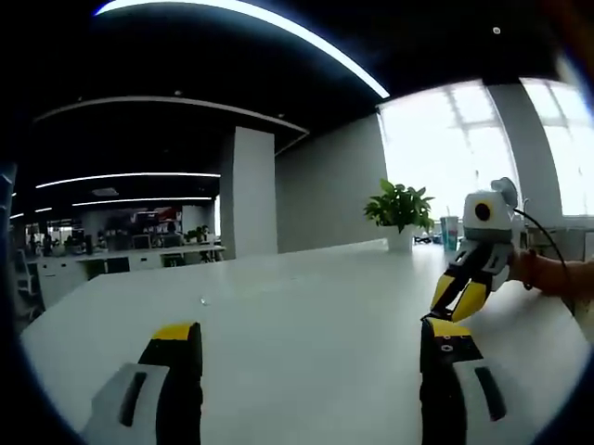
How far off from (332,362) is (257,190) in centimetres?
296.7

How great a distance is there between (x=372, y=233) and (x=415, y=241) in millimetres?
1336

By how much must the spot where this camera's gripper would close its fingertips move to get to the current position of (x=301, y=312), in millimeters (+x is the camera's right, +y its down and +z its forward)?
(-5, 77, 167)

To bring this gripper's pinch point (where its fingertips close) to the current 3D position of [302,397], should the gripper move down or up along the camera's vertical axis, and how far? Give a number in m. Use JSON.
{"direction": "down", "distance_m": 0.079}

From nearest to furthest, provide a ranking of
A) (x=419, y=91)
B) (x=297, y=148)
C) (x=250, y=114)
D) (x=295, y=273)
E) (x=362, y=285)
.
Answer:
1. (x=362, y=285)
2. (x=295, y=273)
3. (x=419, y=91)
4. (x=250, y=114)
5. (x=297, y=148)

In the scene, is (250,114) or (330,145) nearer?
(250,114)

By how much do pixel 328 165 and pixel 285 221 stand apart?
1.437m

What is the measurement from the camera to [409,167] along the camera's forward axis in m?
2.109

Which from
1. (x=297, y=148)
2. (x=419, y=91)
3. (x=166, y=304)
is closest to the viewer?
(x=166, y=304)

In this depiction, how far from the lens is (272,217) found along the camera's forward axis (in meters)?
3.048

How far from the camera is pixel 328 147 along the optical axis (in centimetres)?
301.8

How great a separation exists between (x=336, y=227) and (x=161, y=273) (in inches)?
101.91

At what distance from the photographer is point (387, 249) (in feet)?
3.008

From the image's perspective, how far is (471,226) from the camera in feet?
0.621

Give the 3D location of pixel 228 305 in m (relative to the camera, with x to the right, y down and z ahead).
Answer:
(-0.142, 0.135, 0.326)

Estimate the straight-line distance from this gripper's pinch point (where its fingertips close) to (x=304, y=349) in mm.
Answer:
102

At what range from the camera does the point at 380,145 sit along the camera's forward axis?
234.4cm

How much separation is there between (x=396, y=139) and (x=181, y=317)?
275.9 centimetres

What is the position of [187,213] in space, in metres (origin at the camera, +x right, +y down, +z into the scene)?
(-3.249, -0.509, 4.666)

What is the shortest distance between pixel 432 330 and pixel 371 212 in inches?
38.52

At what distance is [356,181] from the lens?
8.709 ft

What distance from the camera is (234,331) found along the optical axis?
23.0 centimetres

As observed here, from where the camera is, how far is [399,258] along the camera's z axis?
2.241 ft

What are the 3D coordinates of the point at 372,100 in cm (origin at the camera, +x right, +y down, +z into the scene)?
(98.5, -194.1, 229.6)

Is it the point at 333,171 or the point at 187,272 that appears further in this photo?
the point at 333,171

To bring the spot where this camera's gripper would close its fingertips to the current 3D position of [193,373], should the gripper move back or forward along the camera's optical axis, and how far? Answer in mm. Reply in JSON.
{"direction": "back", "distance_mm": 68}

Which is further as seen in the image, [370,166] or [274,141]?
[274,141]
